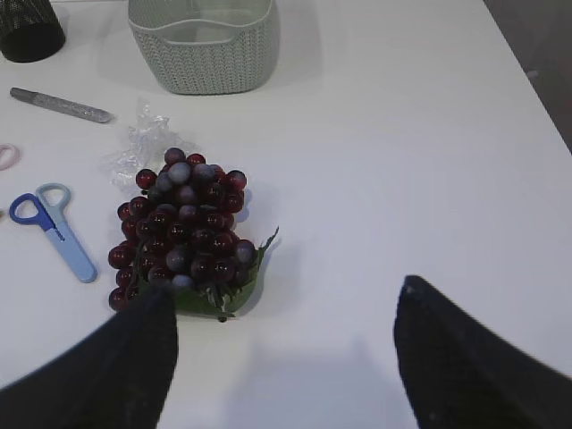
Is the grape seen at (x=183, y=229) sitting left or right of the fingertips?

Left, as far as I can tell.

Ignoring left-right and up-down, how far ahead of the fingers along the gripper's pointing direction is the grape seen at (x=183, y=229)?

About 7.8 inches along the axis.

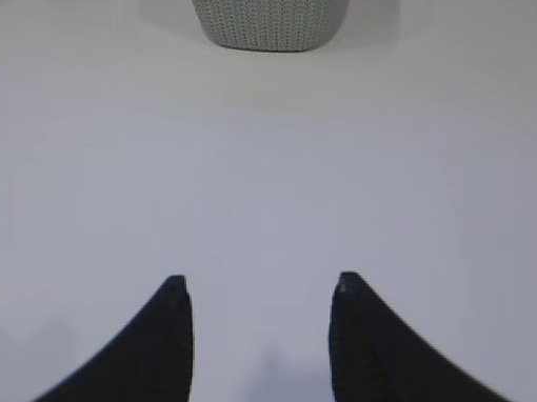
Is the green woven basket seen at (x=266, y=4) sitting left or right of the fingertips?

Right, as far as I can tell.

Ignoring left-right and up-down, how far ahead of the fingers along the gripper's pointing direction is the green woven basket seen at (x=266, y=4)?

About 15.1 inches along the axis.

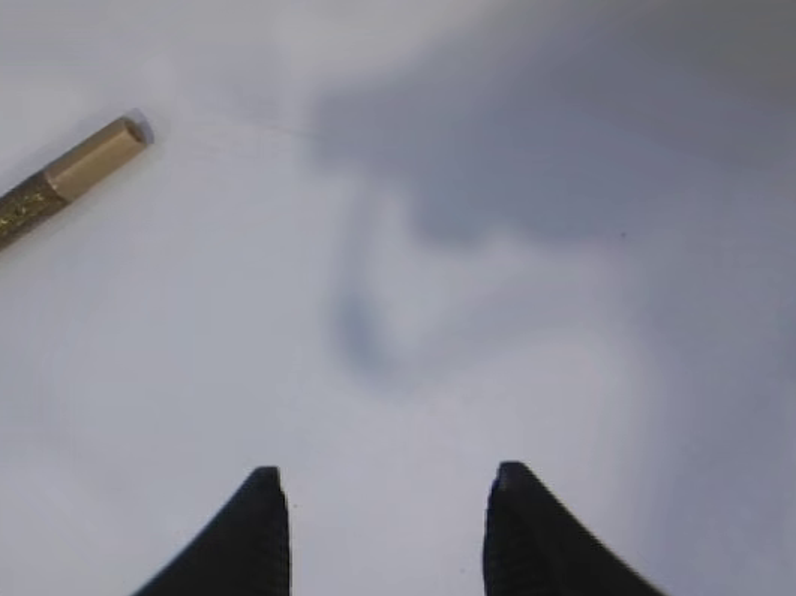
Is the gold glue seen at (x=18, y=208) sitting left or right of the fingertips?

Left, as far as I can tell.

Ignoring left-right and up-down, how far ahead of the fingers along the gripper's pointing direction is the gold glue seen at (x=18, y=208)?

About 5.7 inches along the axis.

